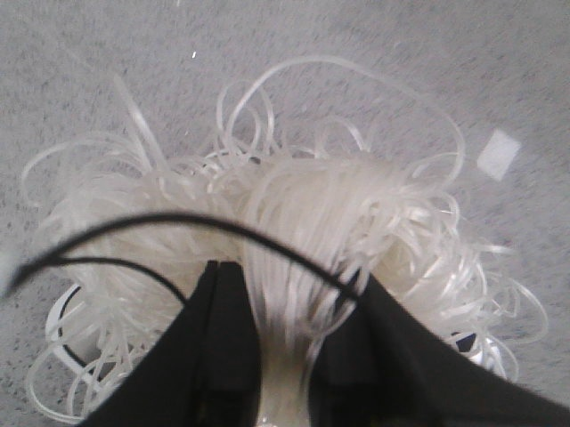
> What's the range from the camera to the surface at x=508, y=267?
29.2 centimetres
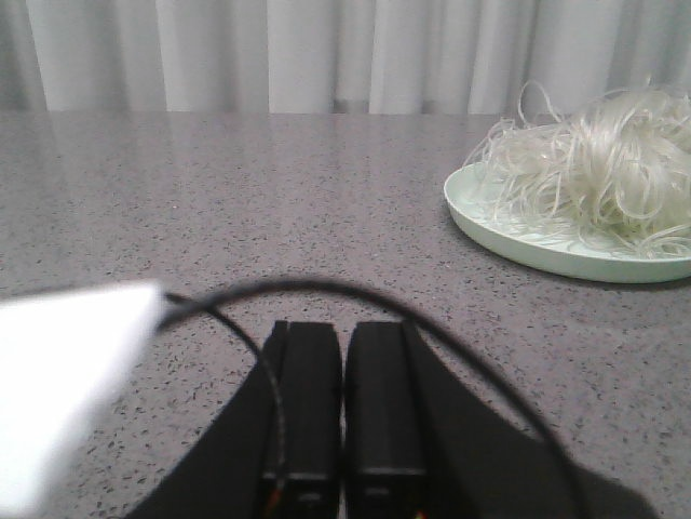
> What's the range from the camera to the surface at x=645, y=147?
32.2 centimetres
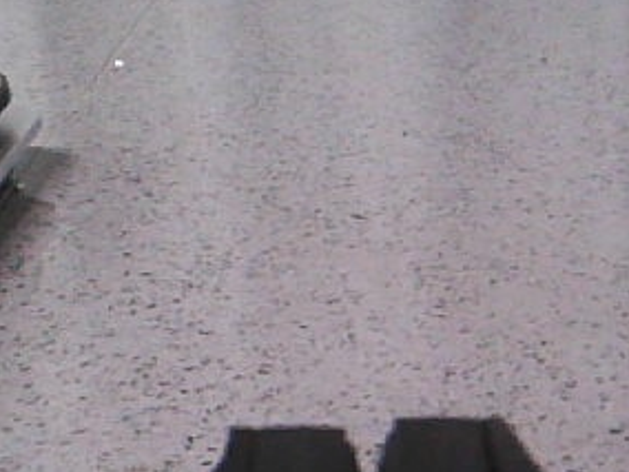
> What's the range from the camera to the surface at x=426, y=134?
41.3 centimetres
